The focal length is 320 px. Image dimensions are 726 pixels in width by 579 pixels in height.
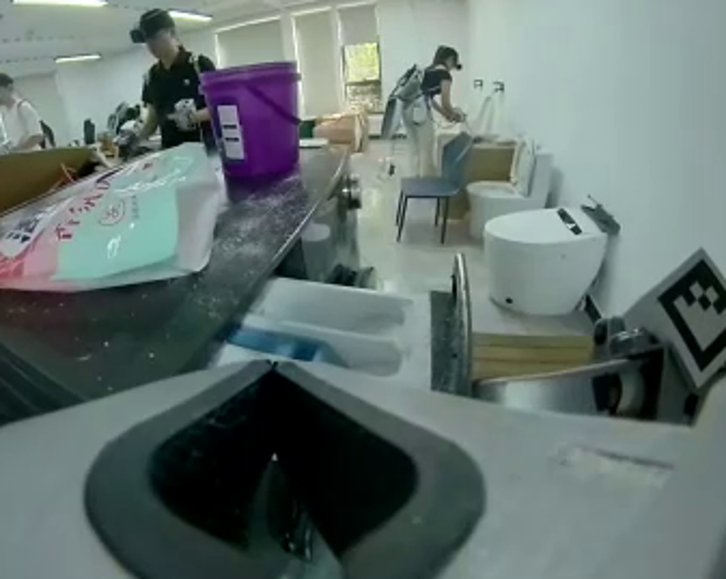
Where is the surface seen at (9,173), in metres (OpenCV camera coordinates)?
(-0.970, -0.266, 0.519)

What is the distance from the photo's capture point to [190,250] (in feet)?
0.668

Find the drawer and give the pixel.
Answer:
(319,321)

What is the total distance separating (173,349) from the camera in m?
0.169

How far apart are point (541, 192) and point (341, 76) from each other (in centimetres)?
324.6

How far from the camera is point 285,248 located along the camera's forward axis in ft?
0.872

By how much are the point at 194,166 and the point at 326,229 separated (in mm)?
178

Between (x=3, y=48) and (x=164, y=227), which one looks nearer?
(x=164, y=227)

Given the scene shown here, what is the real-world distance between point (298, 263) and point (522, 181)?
2436mm

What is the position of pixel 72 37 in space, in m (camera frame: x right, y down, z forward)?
(-3.912, -3.368, 2.363)

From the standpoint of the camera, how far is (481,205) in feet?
7.792

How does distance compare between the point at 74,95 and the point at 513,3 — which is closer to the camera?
the point at 513,3

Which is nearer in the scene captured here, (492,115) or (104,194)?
(104,194)

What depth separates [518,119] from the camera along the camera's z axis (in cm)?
283.9

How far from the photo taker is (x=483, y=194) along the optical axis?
92.45 inches

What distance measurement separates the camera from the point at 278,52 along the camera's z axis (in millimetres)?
3698

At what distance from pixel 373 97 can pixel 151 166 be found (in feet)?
15.678

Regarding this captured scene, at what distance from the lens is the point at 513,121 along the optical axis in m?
2.951
